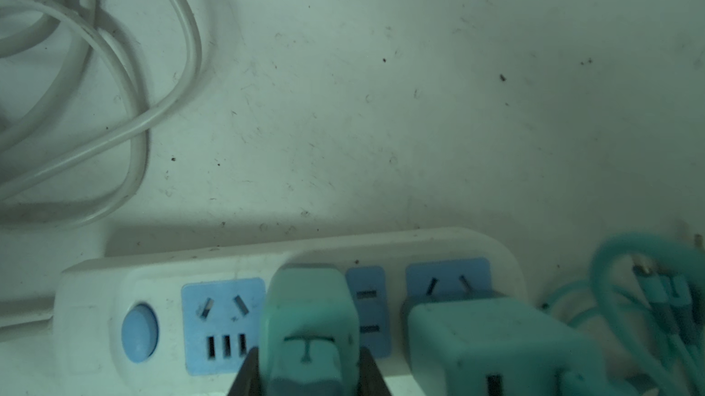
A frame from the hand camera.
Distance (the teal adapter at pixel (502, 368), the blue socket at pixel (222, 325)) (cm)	9.5
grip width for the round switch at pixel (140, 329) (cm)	1.4
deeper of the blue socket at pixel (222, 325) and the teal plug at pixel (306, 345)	blue socket
